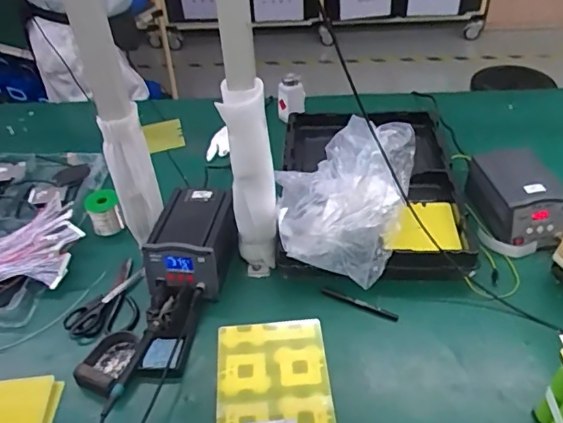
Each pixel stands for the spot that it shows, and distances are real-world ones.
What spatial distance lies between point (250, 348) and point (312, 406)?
11.3 cm

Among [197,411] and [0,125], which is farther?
[0,125]

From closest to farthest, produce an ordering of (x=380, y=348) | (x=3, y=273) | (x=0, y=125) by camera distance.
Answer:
1. (x=380, y=348)
2. (x=3, y=273)
3. (x=0, y=125)

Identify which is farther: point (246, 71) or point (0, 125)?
point (0, 125)

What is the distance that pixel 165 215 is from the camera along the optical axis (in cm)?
94.0

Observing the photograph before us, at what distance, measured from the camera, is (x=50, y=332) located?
88.7 centimetres

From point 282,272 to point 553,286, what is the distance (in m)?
0.471

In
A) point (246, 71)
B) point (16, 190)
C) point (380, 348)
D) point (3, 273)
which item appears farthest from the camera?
point (16, 190)

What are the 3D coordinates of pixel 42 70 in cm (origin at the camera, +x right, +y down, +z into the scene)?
(-69.3, -40.9, 152.1)

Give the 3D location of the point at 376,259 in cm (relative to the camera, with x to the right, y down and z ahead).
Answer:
(15.6, 7.9, 86.8)

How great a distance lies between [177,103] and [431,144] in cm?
66.6

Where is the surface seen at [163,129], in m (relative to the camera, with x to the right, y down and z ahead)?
(-0.298, -0.207, 1.329)

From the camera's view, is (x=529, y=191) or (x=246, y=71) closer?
(x=246, y=71)

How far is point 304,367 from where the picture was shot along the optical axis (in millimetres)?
655

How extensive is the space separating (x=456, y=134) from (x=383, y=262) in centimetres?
49.4

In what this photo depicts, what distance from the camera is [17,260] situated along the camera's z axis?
96.3 cm

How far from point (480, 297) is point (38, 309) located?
0.774 meters

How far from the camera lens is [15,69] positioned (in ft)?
8.044

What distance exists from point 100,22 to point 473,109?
93.2cm

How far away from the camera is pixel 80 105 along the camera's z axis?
1.457m

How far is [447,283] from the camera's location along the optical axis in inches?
36.00

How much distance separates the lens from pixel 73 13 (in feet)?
4.085

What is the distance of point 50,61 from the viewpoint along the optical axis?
4.725ft
